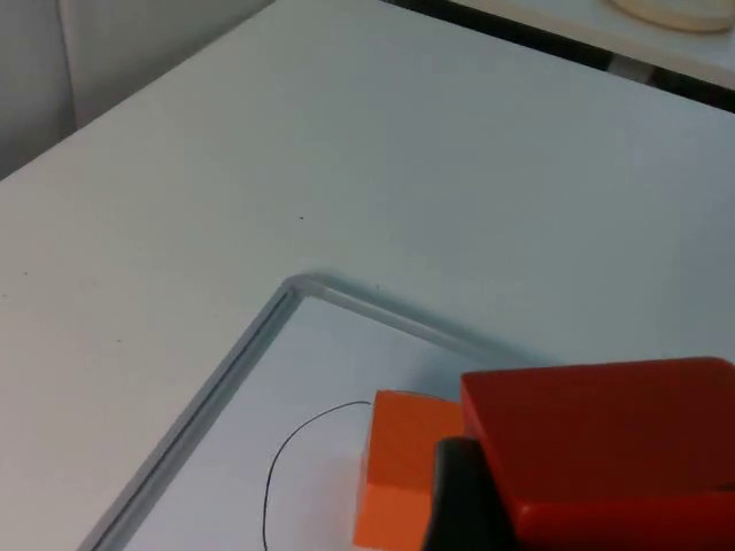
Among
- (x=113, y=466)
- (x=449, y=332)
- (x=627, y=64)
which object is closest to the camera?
(x=113, y=466)

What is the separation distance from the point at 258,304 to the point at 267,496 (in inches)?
5.24

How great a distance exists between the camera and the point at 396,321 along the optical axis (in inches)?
17.07

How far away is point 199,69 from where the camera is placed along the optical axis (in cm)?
64.1

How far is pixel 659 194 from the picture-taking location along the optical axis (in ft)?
1.886

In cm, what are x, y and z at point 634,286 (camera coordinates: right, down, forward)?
(18.1, -0.1, 48.9)

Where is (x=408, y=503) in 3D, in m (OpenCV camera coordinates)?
(0.015, 0.090, 0.295)

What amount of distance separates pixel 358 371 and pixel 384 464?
4.34 inches

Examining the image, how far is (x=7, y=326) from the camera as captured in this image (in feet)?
1.315

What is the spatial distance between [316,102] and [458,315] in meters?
0.271

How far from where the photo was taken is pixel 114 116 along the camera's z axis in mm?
570

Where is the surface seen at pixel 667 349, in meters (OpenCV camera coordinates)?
(0.187, 0.039, 0.448)

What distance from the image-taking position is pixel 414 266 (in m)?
0.478

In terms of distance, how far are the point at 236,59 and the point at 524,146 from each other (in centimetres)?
28.0

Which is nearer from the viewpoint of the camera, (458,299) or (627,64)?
(458,299)

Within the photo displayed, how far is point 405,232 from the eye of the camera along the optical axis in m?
0.504

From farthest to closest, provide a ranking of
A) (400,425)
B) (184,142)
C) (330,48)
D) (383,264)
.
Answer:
(330,48) → (184,142) → (383,264) → (400,425)

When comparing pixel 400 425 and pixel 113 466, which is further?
pixel 113 466

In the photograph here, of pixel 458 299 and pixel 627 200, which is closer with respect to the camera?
pixel 458 299

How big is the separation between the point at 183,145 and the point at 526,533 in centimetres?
50.9

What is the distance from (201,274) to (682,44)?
2.466 ft

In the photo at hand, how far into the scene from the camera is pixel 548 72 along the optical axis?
71.4 cm

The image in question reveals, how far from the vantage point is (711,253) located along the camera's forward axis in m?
0.526
